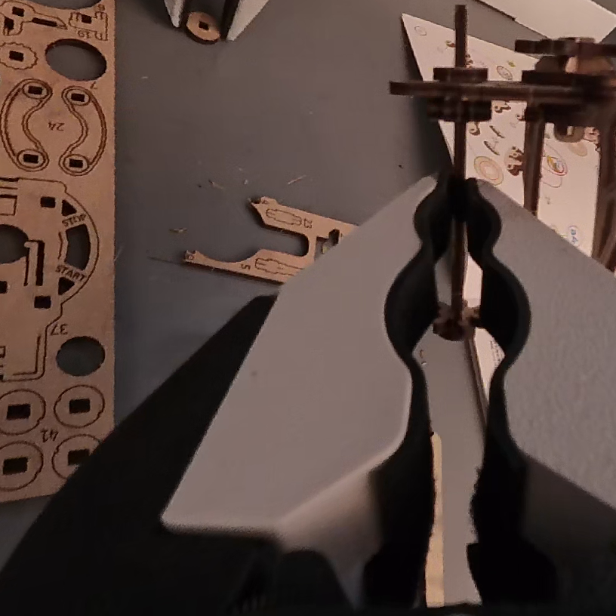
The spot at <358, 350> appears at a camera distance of 8.8 centimeters.
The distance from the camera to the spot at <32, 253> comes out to 18.3 centimeters.
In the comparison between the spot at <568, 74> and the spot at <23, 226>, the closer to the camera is the spot at <568, 74>.
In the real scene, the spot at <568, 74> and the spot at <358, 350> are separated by 7.1 centimeters, point to point.
